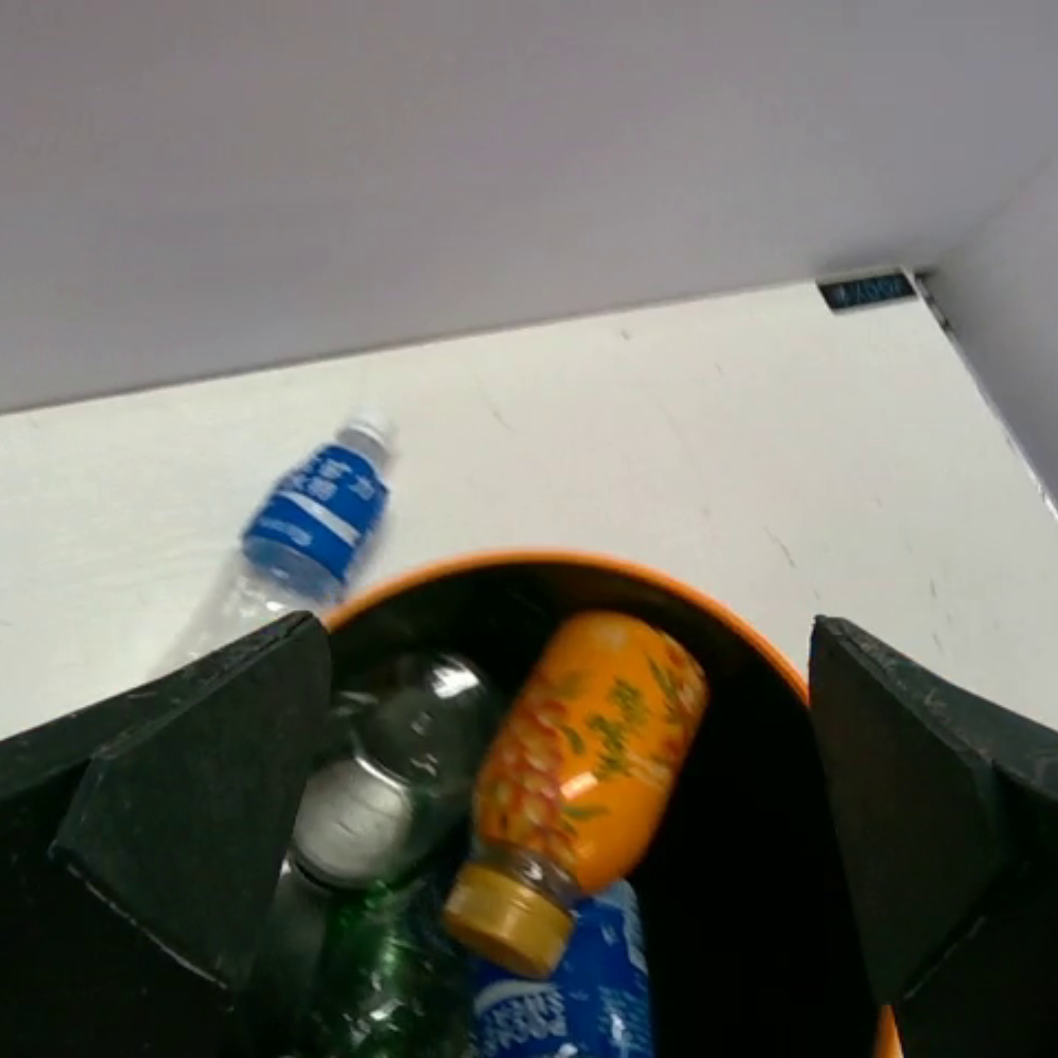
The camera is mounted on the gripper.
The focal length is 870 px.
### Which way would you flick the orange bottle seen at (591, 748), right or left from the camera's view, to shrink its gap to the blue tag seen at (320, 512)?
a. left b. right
a. left

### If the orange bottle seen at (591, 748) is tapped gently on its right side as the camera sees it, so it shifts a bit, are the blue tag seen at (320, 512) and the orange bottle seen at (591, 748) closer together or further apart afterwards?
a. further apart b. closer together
b. closer together

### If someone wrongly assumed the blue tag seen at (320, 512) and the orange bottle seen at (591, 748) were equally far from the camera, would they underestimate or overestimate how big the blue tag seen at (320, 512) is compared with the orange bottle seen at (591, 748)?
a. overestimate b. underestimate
b. underestimate

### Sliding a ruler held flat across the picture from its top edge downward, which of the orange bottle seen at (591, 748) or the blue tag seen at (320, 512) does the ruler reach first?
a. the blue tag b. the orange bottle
a. the blue tag

